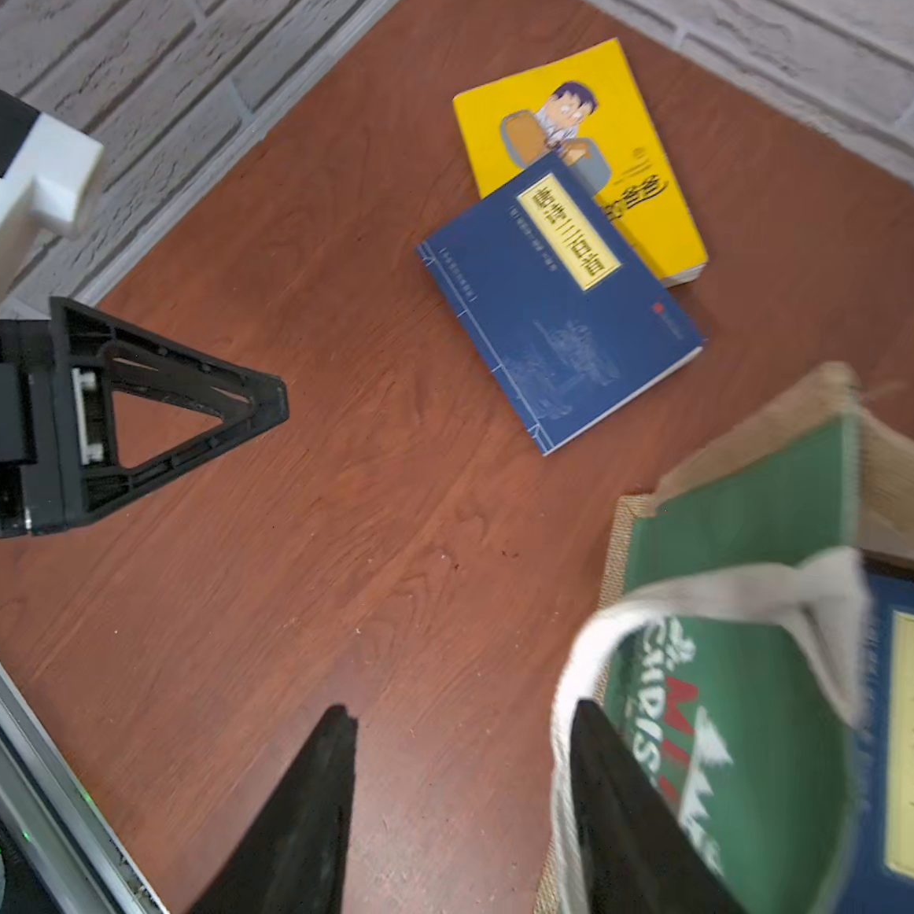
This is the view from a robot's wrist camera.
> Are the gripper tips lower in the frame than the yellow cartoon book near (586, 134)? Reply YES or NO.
YES.
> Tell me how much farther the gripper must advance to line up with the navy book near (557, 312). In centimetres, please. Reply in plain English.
The forward distance from the fingertips along the approach axis to the navy book near (557, 312) is 31.8 cm.
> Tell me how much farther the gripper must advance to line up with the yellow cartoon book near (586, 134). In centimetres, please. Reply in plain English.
The forward distance from the fingertips along the approach axis to the yellow cartoon book near (586, 134) is 42.4 cm.
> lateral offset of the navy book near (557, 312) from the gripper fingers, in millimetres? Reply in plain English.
To line the gripper up with the navy book near (557, 312), it needs to move 57 mm right.
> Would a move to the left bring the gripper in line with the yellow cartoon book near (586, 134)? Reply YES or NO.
NO.
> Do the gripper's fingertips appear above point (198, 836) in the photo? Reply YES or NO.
YES.
